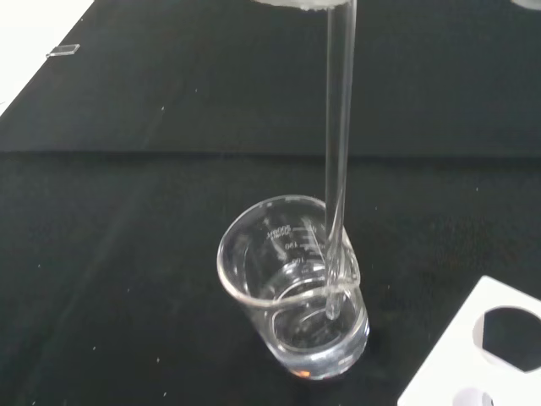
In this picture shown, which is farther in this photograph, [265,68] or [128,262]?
[265,68]

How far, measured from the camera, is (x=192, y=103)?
53.0cm

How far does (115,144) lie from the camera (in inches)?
20.44

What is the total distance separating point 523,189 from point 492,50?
0.161m

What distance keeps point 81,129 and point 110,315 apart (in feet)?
0.805

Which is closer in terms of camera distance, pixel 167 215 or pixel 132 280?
pixel 132 280

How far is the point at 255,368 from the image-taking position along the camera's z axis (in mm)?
330

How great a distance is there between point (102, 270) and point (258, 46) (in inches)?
11.62

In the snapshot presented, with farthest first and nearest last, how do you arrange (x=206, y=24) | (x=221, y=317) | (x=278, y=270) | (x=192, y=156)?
(x=206, y=24)
(x=192, y=156)
(x=221, y=317)
(x=278, y=270)

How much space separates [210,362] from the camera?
341mm

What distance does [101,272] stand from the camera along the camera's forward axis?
415 mm

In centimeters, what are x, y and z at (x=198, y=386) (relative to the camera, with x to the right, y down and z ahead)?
(-4.8, 11.7, 33.3)

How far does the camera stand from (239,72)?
21.35 inches

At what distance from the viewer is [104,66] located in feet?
2.045

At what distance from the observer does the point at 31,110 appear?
23.76 inches

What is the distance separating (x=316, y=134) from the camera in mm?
451

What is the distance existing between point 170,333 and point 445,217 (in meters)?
0.209

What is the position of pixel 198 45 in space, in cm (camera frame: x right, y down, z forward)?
(-8.6, -18.3, 59.9)

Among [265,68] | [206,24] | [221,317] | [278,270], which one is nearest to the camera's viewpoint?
[278,270]

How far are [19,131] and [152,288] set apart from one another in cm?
30.6

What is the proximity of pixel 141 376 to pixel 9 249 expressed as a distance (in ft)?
0.656

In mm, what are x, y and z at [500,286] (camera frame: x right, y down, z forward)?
(100, 36, 229)
